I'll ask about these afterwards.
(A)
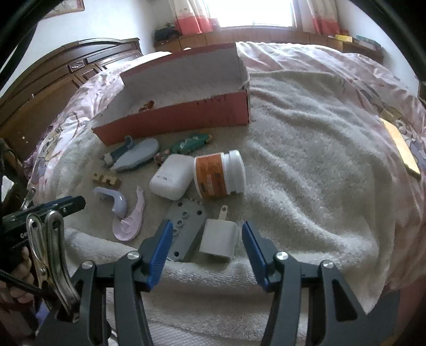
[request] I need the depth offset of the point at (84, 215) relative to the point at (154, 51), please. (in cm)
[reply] Roughly -153.8 centimeters
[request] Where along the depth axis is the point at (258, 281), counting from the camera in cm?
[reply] Roughly 7.2 centimeters
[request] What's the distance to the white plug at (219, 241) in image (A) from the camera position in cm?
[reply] Roughly 12.0 centimeters
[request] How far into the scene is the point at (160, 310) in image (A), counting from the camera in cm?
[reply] Roughly 10.5 centimeters
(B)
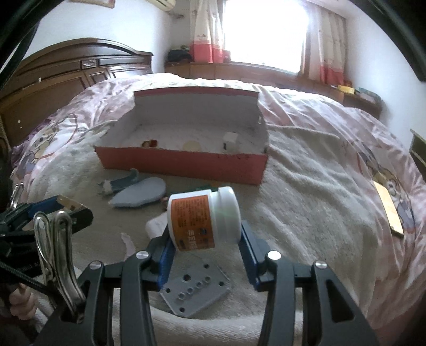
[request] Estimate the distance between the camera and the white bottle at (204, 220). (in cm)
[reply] Roughly 9.0 centimeters
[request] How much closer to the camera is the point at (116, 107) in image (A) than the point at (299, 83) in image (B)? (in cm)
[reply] 145.4 centimeters
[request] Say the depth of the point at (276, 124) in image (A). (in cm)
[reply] Roughly 20.0 centimeters
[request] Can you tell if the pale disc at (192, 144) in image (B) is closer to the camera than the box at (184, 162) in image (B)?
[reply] No
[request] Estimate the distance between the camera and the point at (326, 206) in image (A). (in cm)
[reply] Roughly 12.8 centimeters
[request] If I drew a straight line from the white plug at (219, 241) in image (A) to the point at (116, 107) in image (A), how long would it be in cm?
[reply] Roughly 35.1 centimeters
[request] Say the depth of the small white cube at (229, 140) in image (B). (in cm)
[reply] Roughly 25.6 centimeters
